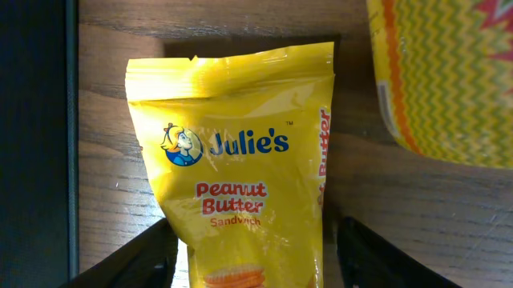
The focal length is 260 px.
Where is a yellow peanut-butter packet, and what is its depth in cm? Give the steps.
Pixel: (230, 113)
Endpoints: (146, 169), (325, 164)
Size in pixels = sqrt((325 - 146)**2 + (169 - 164)**2) = 179 px
Real size ~ 5.3 cm
Depth = focal length * real size / size in pixels = 260 * 5.3 / 179 = 7.7 cm
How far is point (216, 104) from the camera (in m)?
0.075
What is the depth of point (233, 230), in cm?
7.8
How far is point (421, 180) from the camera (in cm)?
8.9
